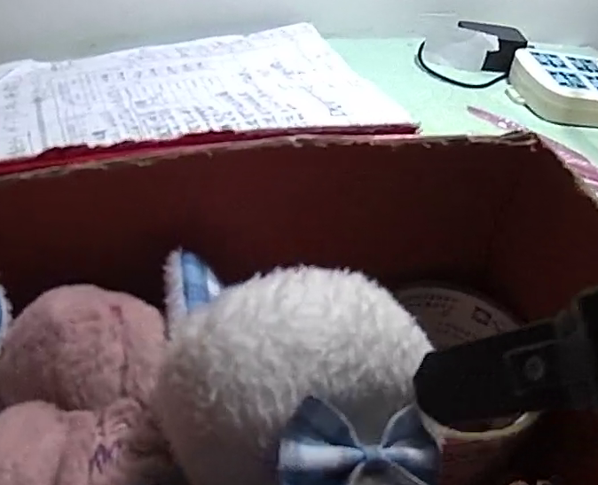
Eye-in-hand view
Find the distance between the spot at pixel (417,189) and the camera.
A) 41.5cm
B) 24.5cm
B
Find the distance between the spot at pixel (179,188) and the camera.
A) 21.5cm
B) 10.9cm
A
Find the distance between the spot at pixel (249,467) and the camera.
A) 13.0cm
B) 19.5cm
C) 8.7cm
A
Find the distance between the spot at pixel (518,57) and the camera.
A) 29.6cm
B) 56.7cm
B
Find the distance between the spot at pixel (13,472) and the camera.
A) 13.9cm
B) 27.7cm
A
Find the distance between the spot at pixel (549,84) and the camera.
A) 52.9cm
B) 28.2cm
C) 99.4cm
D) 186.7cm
A
